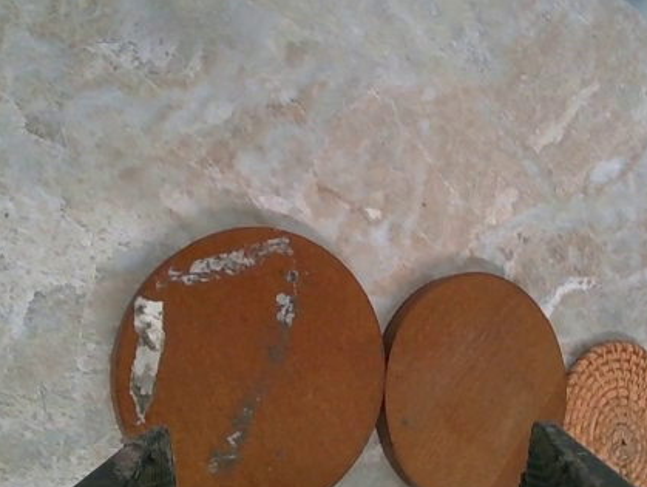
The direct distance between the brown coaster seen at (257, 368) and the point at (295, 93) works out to 0.12 m.
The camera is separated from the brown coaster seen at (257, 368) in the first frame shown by 0.23 m.
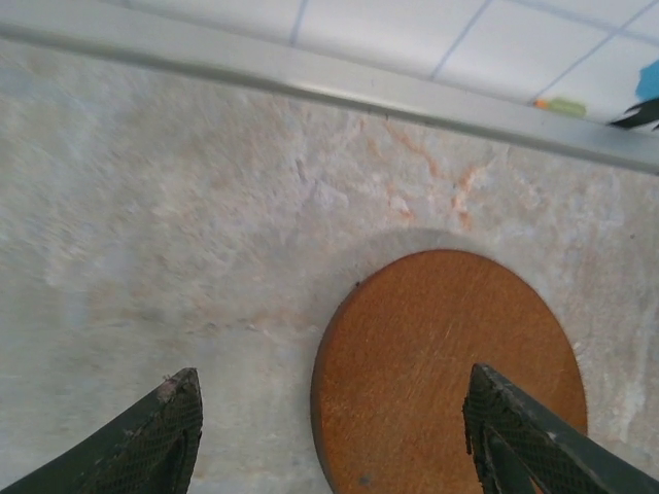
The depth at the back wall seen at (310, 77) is 0.18 m.
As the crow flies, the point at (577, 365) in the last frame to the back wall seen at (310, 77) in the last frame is 0.17 m.
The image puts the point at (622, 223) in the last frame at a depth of 0.21 m.
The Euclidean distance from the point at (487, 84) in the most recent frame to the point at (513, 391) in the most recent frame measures 0.20 m.
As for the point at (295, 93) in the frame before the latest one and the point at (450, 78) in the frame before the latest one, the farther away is the point at (450, 78) in the frame before the latest one.
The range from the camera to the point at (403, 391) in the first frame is 0.26 m.
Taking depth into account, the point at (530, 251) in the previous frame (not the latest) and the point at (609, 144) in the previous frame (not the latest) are 0.10 m apart.
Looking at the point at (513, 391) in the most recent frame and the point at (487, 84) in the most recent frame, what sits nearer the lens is the point at (513, 391) in the most recent frame.
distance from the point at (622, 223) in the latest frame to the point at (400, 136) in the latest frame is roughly 0.13 m
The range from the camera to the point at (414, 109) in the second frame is 0.20 m.
